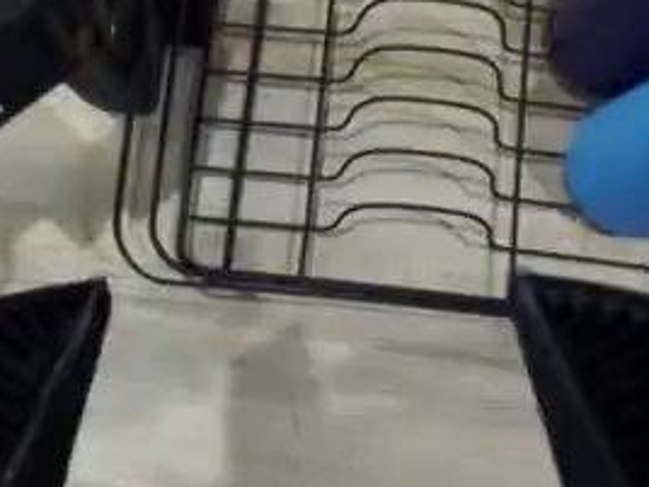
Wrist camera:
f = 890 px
Give me the depth of the point at (158, 304). I need it in mm. Leave out the unit. Answer: 474
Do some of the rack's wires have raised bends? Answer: Yes, several do
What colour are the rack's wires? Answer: Black
Find the depth of the rack at (483, 59). I need it in mm. Leave out the unit. Answer: 487
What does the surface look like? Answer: It is a pale, whitish-grey surface with darker, uneven patches.
